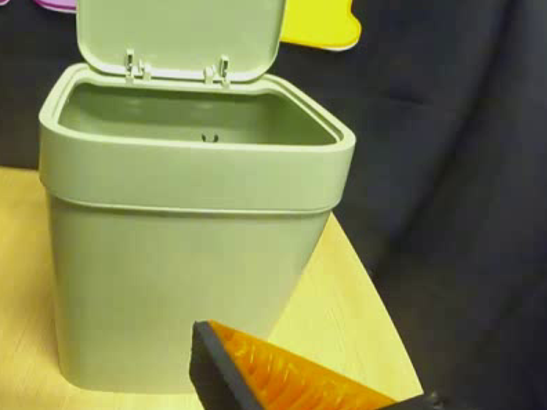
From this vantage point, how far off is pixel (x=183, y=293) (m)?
about 0.305m
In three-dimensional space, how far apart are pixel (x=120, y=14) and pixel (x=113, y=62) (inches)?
about 2.1in
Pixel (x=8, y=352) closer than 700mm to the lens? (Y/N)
Y
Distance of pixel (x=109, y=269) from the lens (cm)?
about 27.5cm
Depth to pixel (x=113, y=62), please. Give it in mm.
about 371mm
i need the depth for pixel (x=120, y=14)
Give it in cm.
about 34.4cm
